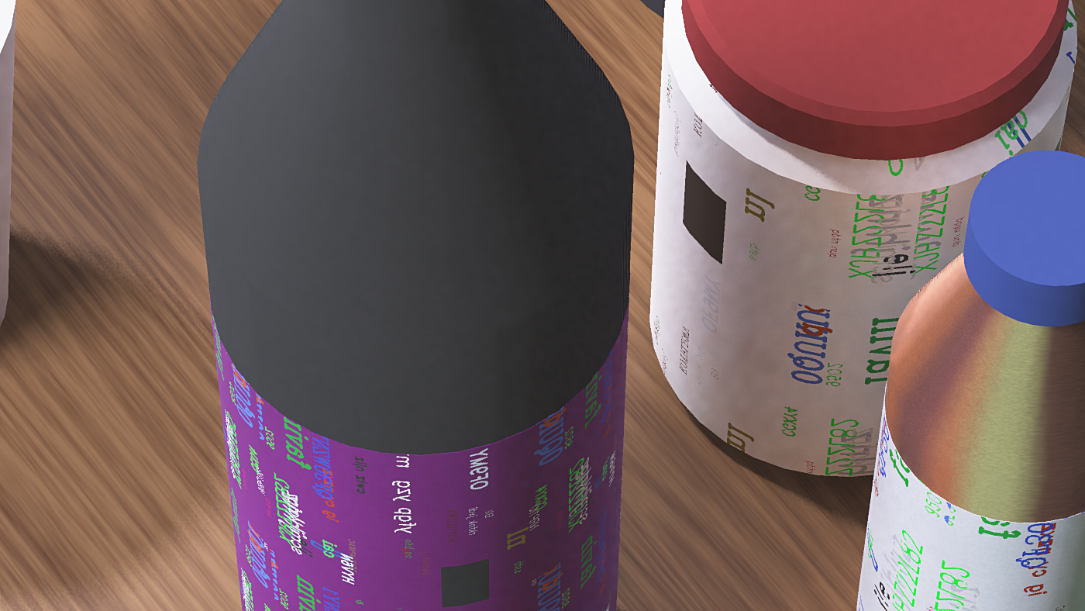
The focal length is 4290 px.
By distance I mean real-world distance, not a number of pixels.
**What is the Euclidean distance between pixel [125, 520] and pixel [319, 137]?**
23.2 centimeters.

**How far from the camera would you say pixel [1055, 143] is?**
86.3 centimeters.

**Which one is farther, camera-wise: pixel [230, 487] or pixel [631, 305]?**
Pixel [631, 305].

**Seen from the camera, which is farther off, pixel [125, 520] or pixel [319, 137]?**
Pixel [125, 520].

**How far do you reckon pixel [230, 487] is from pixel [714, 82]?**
12.4 centimeters.

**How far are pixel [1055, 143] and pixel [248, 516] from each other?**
18.3 centimeters.

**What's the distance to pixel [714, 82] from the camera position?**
83.9 centimeters.

